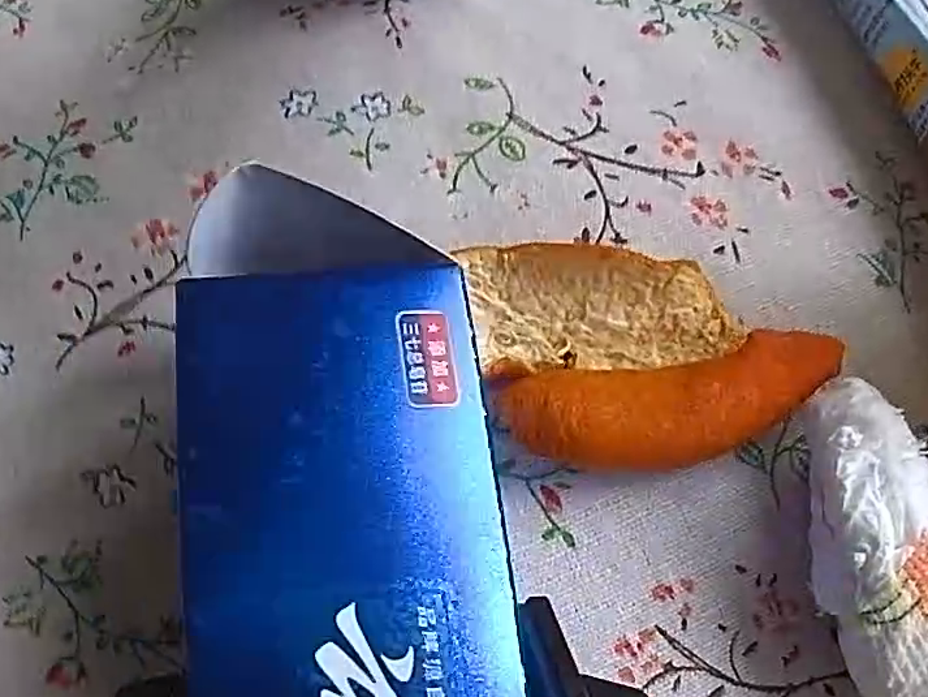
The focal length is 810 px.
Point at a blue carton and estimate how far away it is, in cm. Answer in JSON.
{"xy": [361, 615], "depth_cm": 9.2}
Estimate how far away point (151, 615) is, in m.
0.155
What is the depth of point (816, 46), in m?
0.183
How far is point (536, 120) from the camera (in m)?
0.181
